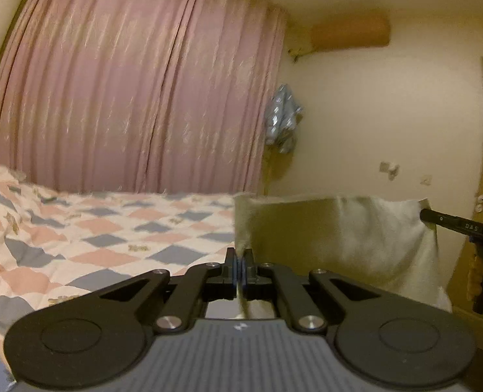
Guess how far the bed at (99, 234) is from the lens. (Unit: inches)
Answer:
29.4
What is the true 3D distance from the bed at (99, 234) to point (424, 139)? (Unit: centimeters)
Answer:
215.9
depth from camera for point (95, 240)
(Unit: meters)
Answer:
0.697
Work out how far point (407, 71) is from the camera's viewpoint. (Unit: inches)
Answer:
59.5
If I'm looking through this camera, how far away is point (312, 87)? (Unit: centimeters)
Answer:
234.2
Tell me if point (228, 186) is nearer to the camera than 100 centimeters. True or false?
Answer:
False.
